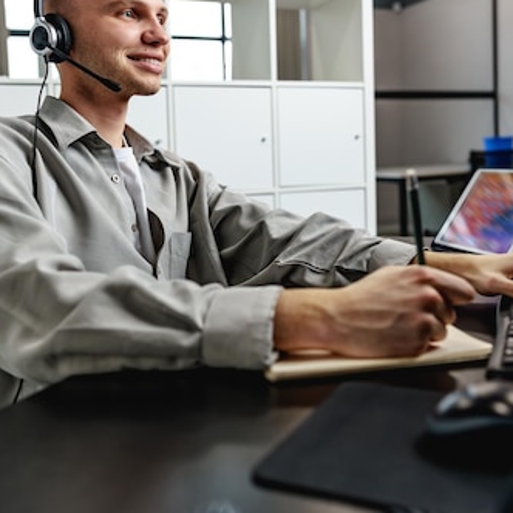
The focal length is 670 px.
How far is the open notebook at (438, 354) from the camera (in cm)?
60.9
